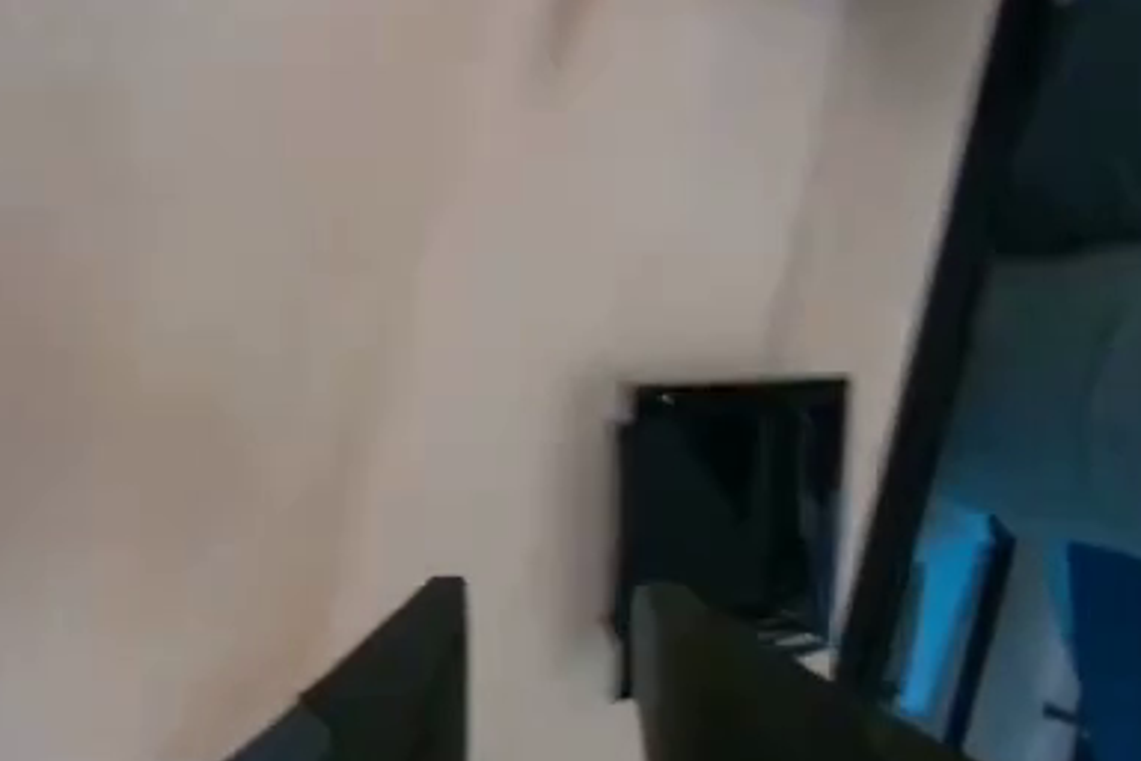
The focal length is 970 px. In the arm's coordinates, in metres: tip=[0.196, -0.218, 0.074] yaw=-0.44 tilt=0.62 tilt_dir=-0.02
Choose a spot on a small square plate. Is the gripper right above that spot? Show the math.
Small square plate: pixel (732, 500)
Where the gripper would land: (318, 536)
Offset right in the picture ~ 0.089 m
Offset up in the picture ~ 0.000 m
Picture right, in the arm's axes = (cos(yaw), sin(yaw)) = (cos(-0.44), sin(-0.44)) = (0.905, -0.426)
Picture up, in the arm's axes = (-sin(yaw), cos(yaw)) = (0.426, 0.905)
Move = offset right * picture right + offset up * picture up = 0.089 * (0.905, -0.426) + 0.000 * (0.426, 0.905) = (0.081, -0.038) m
New position = tip + move = (0.196, -0.218) + (0.081, -0.038) = (0.277, -0.256) m
Distance to move = sqrt(0.081**2 + (-0.038)**2) = 0.089 m
Lined up (within 0.02 m)? 0.089 >= 0.02, so no
